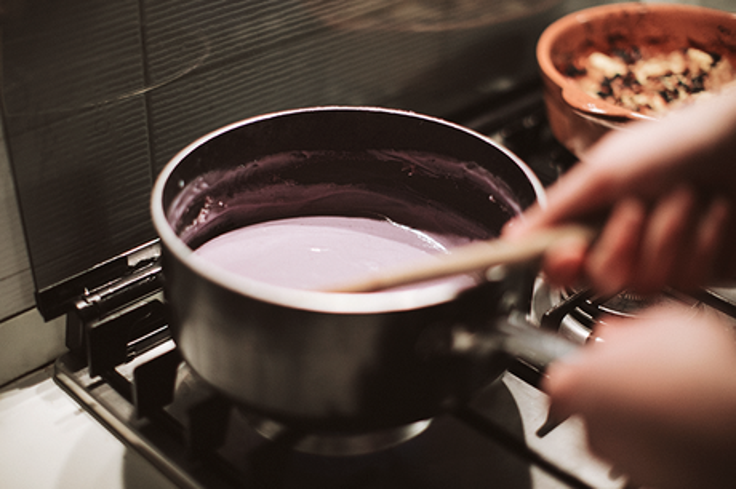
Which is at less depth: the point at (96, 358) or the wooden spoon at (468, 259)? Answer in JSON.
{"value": "wooden spoon at (468, 259)"}
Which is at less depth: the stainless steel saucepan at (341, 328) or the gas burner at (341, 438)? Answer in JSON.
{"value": "stainless steel saucepan"}
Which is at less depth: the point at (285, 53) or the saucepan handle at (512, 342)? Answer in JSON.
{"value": "saucepan handle at (512, 342)"}
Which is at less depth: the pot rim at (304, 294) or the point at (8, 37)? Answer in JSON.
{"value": "pot rim at (304, 294)"}
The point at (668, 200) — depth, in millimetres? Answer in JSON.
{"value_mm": 484}
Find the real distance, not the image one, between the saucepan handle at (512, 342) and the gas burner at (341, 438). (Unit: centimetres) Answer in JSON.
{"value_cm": 12.7}
